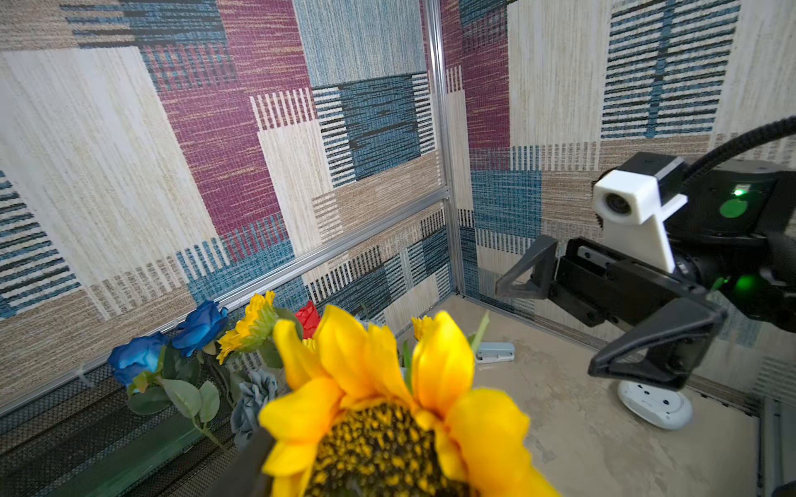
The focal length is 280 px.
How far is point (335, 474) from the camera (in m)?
0.066
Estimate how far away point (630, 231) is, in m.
0.222
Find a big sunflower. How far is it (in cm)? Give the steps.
Position in the image: (371, 437)
Opposite edges: (274, 401), (512, 401)
Span in pixels = 512 - 274 = 238 px
True span ≈ 6.2 cm
Distance from the camera = focal length · true span / span in pixels = 280 · 6.2 / 238 = 7.3 cm
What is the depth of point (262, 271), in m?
0.617
